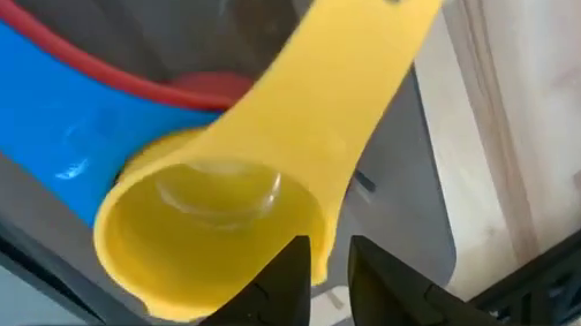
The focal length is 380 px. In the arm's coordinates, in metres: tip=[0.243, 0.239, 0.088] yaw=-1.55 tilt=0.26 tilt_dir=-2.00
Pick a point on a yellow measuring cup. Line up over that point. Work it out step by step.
Yellow measuring cup: pixel (233, 217)
Going straight down, the gripper lands at: (274, 143)
Error right in the picture ~ -0.025 m
Error up in the picture ~ -0.014 m
Picture right, in the arm's axes = (cos(yaw), sin(yaw)) = (cos(-1.55), sin(-1.55)) = (0.021, -1.000)
Picture up, in the arm's axes = (-sin(yaw), cos(yaw)) = (1.000, 0.021)
Move = error right * picture right + error up * picture up = -0.025 * (0.021, -1.000) + (-0.014) * (1.000, 0.021) = (-0.015, 0.025) m
Goal = tip + move = (0.243, 0.239) + (-0.015, 0.025) = (0.228, 0.264) m
Distance to move = sqrt((-0.015)**2 + 0.025**2) = 0.029 m
Already lined up (within 0.02 m)? 0.029 >= 0.02, so no
